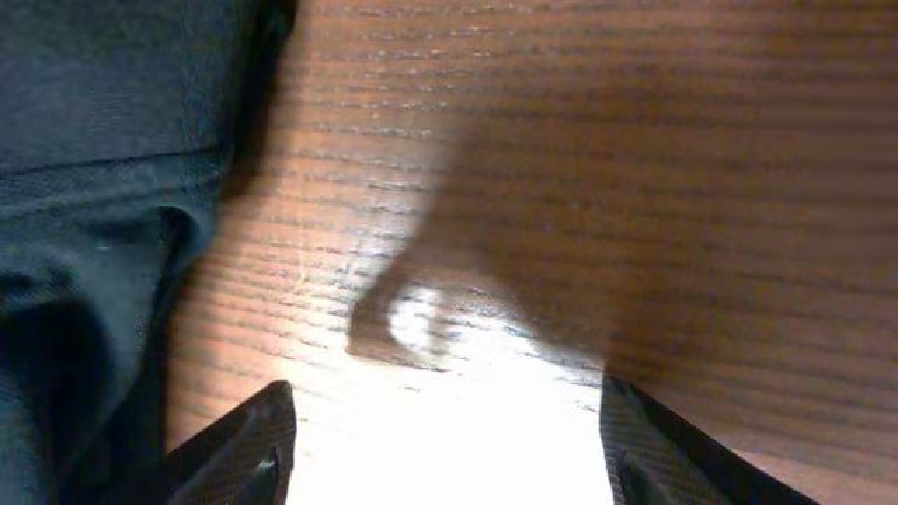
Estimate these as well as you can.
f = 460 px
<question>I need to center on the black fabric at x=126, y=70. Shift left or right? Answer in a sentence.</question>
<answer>Aligning the TCP with the black fabric at x=126, y=70 requires a shift to the left.</answer>
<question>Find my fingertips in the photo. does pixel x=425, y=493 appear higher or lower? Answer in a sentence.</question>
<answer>Pixel x=425, y=493 is lower in the photo.</answer>
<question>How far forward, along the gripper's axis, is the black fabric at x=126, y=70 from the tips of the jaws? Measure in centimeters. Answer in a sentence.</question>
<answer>In the gripper's forward direction, the gap from the tips to the black fabric at x=126, y=70 measures 1.2 cm.</answer>
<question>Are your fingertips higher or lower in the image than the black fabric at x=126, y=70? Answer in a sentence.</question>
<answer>The fingertips are lower in the image.</answer>
